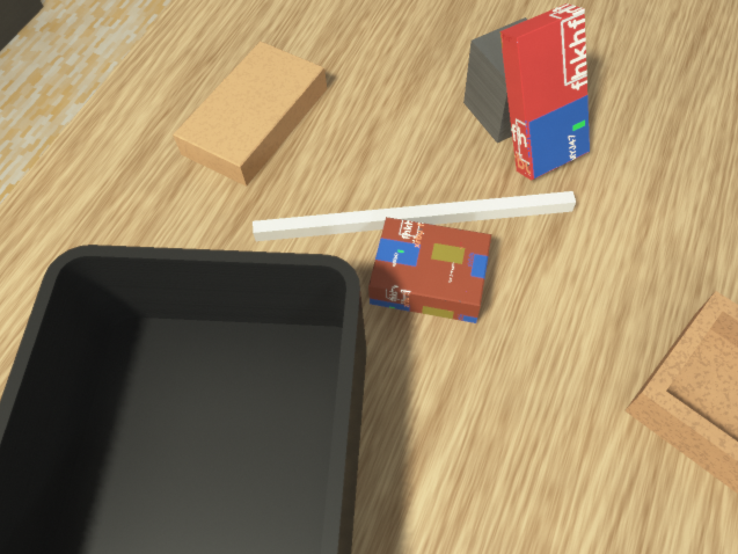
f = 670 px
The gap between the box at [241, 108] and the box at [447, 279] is 0.098m.
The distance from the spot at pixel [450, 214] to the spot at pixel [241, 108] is 0.154m.
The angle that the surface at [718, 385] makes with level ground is 0 deg.
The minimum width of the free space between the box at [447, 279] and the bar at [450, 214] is 0.006m.
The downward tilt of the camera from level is 61 deg.
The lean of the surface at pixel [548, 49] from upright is 25 deg.
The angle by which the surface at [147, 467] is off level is 0 deg.
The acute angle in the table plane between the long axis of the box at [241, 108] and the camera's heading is 35 deg.
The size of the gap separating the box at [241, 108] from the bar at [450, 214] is 0.034m.
